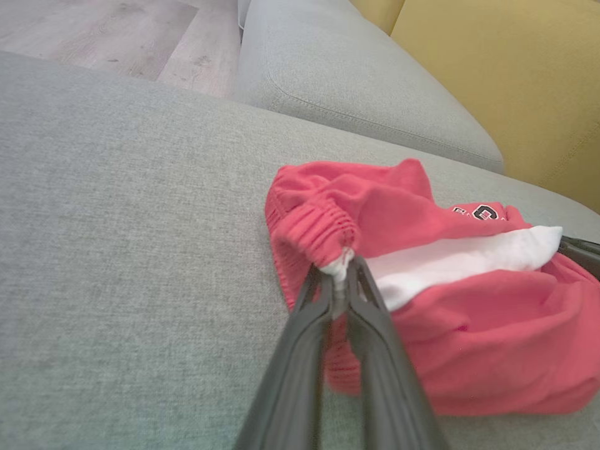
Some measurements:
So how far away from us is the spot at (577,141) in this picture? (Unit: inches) 21.7
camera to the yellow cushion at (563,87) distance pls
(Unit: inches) 22.8
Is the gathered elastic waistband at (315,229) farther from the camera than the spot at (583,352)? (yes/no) No
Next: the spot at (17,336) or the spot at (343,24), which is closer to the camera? spot at (17,336)
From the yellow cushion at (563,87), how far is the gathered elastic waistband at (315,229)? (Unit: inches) 31.1
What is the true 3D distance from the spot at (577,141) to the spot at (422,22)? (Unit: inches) 33.3
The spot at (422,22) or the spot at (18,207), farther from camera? spot at (422,22)
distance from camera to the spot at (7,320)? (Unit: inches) 4.6
